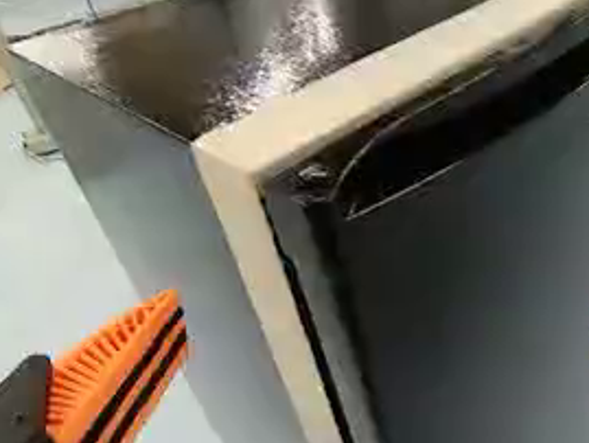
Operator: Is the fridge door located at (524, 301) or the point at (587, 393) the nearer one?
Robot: The fridge door located at (524, 301) is closer.
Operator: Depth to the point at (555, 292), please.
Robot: Close to 330 millimetres.
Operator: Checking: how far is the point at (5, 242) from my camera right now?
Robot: 1862 millimetres or so.
